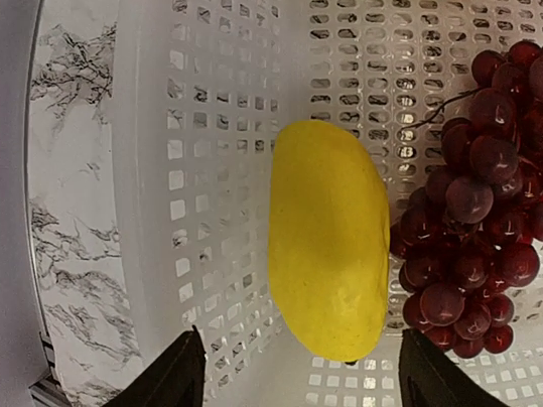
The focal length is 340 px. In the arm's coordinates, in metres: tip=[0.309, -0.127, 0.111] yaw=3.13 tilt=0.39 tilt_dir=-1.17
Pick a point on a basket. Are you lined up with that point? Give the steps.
Basket: at (249, 36)
Spot straight below the gripper: (318, 289)
Gap right in the image ≈ -0.032 m
Gap up in the image ≈ 0.113 m
Image right, in the arm's axes = (cos(yaw), sin(yaw)) = (cos(3.13), sin(3.13)) = (-1.000, 0.012)
Image up, in the arm's axes = (-sin(yaw), cos(yaw)) = (-0.012, -1.000)
Move = gap right × image right + gap up × image up = -0.032 × (-1.000, 0.012) + 0.113 × (-0.012, -1.000) = (0.031, -0.113) m
Target = tip + move = (0.309, -0.127) + (0.031, -0.113) = (0.340, -0.240) m
Distance to move = √(0.031² + (-0.113)²) = 0.117 m
Lined up (within 0.02 m)? 0.117 ≥ 0.02, so no
